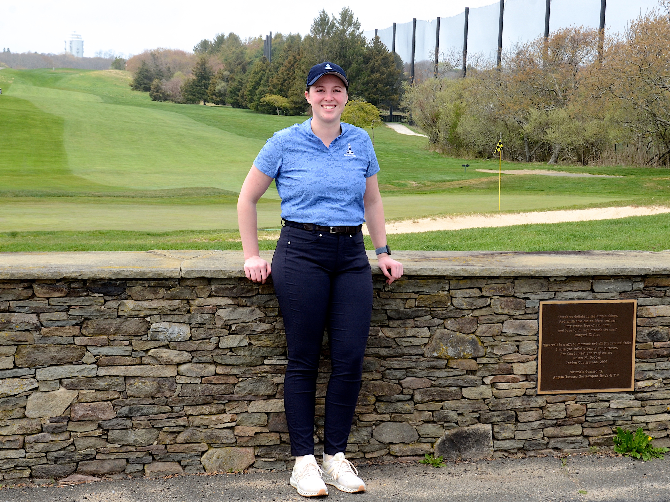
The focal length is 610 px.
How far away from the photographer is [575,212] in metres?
14.2

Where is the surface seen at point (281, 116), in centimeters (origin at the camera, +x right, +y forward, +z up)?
(-526, 6022, 1328)

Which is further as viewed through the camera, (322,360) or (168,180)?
(168,180)

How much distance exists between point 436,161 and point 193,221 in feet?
94.9

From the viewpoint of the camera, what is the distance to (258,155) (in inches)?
118

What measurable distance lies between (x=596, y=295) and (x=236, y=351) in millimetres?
2156

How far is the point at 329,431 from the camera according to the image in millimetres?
3273

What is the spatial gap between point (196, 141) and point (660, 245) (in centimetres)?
3614

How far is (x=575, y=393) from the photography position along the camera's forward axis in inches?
149

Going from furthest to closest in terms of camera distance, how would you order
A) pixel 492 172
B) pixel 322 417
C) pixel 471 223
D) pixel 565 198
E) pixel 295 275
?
pixel 492 172 > pixel 565 198 > pixel 471 223 > pixel 322 417 > pixel 295 275

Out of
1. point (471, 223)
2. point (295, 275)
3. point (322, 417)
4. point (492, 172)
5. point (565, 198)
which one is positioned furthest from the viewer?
point (492, 172)

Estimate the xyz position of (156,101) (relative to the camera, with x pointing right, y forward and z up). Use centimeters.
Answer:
(-1917, 6563, 1601)

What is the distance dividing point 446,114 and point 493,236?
116 feet

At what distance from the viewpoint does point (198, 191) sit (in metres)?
22.7

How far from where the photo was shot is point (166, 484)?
3.34m

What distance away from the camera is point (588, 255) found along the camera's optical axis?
13.3 ft

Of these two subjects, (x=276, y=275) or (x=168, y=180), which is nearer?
(x=276, y=275)

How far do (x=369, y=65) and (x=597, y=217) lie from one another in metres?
53.7

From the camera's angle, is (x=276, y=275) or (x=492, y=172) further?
(x=492, y=172)

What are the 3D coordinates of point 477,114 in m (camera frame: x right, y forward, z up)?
(9.23, 39.56, 8.84)

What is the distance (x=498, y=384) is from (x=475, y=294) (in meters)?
0.58

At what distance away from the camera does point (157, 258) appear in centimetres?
368

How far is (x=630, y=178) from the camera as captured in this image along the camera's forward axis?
24826mm
